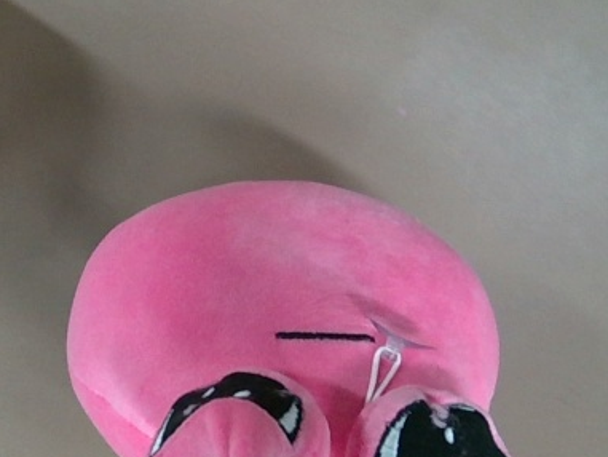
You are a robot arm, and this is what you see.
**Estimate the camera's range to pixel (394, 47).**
Maybe 44.0 centimeters.

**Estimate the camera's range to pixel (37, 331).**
Maybe 52.7 centimeters.

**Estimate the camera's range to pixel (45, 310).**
Maybe 52.1 centimeters.

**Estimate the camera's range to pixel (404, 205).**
Maybe 46.1 centimeters.

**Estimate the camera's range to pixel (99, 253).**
Maybe 23.8 centimeters.

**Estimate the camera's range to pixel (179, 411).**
Maybe 16.3 centimeters.

